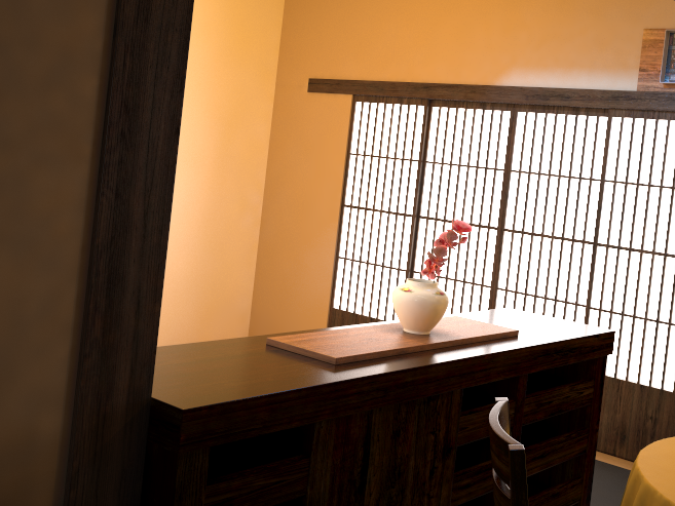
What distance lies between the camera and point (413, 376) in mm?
2573

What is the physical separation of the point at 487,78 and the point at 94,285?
438cm

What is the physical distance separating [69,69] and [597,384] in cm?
254

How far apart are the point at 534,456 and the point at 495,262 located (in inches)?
106

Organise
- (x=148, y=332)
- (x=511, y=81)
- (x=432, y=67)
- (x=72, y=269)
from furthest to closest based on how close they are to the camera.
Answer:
(x=432, y=67), (x=511, y=81), (x=148, y=332), (x=72, y=269)

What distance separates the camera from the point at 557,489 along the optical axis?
344 cm

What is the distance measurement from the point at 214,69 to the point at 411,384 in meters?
4.48

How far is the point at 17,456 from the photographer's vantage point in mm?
1804

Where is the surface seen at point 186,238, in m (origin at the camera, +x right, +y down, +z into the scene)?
(-1.09, -0.11, 6.63)

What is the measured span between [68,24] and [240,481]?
1083 millimetres

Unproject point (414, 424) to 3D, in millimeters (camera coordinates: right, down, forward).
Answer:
(221, 488, 2645)

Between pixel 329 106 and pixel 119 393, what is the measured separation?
4.96 metres

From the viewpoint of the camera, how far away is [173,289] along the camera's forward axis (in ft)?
21.7

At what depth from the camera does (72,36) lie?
1736mm

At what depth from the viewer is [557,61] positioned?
5480 millimetres

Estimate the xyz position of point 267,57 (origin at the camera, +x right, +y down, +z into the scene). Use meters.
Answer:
(-0.54, -1.50, 6.94)

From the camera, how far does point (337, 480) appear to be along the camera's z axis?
7.91 feet

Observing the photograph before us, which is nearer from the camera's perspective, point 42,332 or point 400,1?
point 42,332

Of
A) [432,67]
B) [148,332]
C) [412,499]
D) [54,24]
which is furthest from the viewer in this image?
[432,67]

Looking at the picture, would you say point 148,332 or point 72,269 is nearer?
point 72,269

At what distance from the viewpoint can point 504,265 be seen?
7.99 m

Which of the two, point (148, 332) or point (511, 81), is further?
point (511, 81)

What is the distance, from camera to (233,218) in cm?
694
